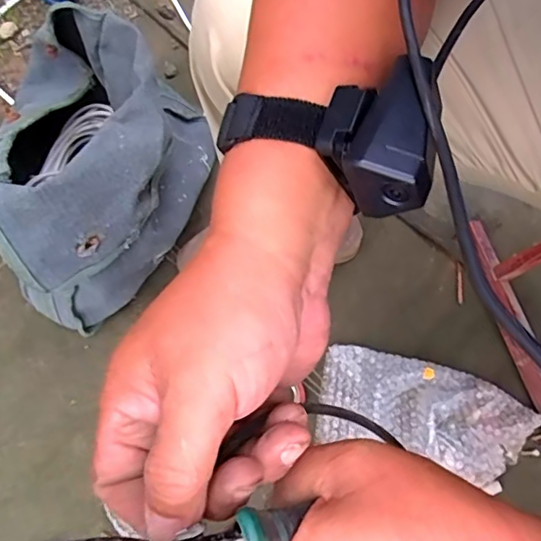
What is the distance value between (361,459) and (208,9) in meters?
0.28

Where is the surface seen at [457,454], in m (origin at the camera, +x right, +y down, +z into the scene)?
(0.222, 0.217, 0.639)

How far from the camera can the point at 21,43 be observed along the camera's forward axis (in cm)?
97.2

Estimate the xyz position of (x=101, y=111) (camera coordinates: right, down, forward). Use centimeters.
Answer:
(-24.8, -23.6, 80.1)

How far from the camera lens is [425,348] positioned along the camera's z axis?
70.8cm

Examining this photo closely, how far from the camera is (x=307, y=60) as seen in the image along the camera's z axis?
0.779 feet

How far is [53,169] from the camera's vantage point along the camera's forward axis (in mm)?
766

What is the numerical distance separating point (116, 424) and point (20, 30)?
0.99m

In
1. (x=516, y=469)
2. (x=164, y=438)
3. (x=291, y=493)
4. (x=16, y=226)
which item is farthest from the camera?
(x=516, y=469)

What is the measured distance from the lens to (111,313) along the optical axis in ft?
2.37

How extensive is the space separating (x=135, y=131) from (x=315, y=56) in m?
0.39

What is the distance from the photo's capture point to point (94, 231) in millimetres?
540

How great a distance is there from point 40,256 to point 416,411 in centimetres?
47.4

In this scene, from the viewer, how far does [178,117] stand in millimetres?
771

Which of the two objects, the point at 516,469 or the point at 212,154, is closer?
the point at 516,469

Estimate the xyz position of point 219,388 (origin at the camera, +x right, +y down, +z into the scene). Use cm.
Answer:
(-1.8, 4.1, 19.4)

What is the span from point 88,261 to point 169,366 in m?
0.40

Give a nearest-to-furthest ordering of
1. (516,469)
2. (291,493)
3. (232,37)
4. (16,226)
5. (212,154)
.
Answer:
1. (291,493)
2. (232,37)
3. (16,226)
4. (516,469)
5. (212,154)

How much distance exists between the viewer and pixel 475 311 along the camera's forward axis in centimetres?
70.5

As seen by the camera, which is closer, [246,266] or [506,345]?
[246,266]

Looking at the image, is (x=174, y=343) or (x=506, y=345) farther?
(x=506, y=345)

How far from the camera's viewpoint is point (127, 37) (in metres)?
0.62
